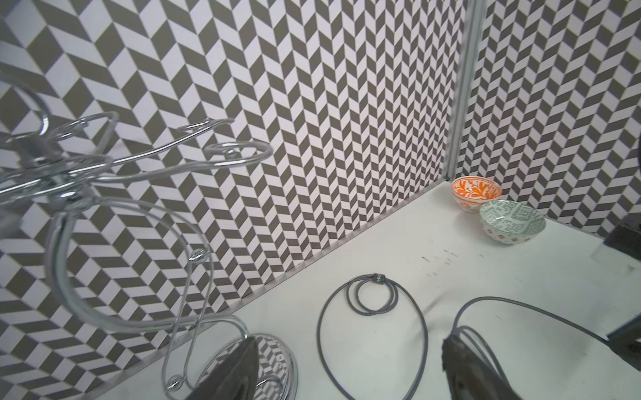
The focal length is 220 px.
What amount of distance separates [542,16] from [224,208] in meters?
0.71

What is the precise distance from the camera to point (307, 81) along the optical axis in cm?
36.6

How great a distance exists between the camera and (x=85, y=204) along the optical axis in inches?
5.48

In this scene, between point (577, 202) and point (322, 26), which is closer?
point (322, 26)

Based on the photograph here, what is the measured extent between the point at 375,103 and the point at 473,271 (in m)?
0.37

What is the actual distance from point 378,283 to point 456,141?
48.1 cm

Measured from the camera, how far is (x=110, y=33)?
0.23 metres

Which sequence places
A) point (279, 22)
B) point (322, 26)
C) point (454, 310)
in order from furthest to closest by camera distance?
point (454, 310) → point (322, 26) → point (279, 22)

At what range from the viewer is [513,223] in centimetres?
49.8

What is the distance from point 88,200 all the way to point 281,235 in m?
0.32

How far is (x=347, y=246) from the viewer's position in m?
0.53

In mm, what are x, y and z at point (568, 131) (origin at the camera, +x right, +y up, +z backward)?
(499, 176, -493)

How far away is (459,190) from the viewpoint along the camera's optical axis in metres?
0.58

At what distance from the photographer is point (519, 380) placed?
0.30 meters

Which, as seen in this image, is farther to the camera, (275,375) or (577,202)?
(577,202)

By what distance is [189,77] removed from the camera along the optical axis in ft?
0.92

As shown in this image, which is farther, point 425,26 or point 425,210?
point 425,210

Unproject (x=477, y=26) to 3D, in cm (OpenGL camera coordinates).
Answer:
(32.1, 41.7, -52.7)

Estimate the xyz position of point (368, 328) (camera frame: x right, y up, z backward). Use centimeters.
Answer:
(4.7, -17.9, -37.8)

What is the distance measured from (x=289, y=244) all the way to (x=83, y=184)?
1.140 feet

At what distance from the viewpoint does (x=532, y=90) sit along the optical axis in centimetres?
51.1

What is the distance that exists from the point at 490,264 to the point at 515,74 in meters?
0.42

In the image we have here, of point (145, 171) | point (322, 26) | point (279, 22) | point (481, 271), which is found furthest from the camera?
point (481, 271)
